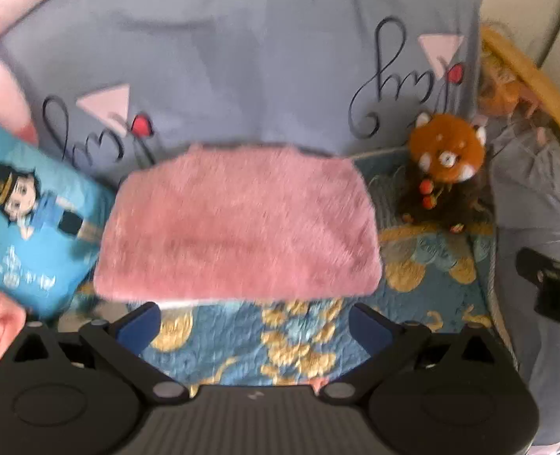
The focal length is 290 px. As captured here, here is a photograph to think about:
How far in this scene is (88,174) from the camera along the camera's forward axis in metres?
0.535

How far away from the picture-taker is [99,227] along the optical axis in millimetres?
503

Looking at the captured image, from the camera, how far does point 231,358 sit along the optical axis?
1.626 ft

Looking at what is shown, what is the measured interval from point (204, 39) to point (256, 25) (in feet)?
0.273

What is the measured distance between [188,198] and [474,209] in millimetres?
585

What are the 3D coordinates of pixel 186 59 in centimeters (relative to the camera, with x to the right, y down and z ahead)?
(-14.3, -27.0, 39.6)

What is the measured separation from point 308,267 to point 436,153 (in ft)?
1.108

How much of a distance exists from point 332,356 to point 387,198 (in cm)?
35.5

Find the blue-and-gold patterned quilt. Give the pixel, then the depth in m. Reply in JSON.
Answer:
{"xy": [266, 349], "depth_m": 0.503}

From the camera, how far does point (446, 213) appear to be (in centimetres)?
54.3

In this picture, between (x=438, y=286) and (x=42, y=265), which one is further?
(x=438, y=286)

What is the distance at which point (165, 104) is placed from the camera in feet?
1.490

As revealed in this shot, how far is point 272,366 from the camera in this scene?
49.1cm

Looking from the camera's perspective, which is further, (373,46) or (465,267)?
(465,267)

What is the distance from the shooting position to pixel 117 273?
1.506 ft

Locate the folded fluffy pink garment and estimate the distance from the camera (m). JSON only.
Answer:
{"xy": [236, 221], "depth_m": 0.504}

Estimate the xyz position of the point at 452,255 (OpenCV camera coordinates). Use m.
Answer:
(0.388, 0.059, 0.570)

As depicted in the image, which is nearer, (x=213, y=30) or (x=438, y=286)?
(x=213, y=30)

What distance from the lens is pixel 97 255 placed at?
0.515 m
